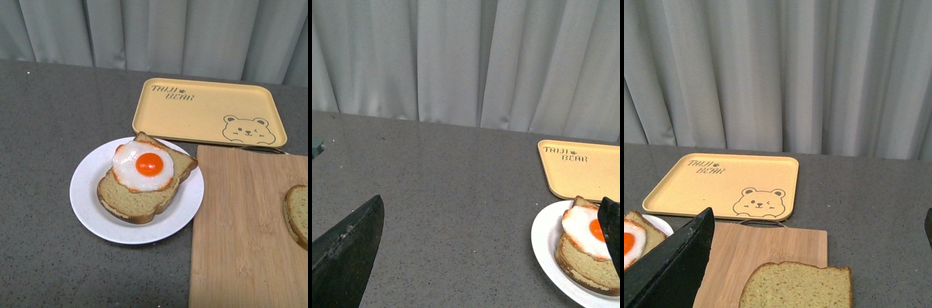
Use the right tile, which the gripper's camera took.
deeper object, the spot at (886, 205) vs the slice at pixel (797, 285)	spot at (886, 205)
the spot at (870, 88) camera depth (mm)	626
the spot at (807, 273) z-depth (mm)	359
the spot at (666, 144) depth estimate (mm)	782
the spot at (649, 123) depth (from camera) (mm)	737
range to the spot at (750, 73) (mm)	613
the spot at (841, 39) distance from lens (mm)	595
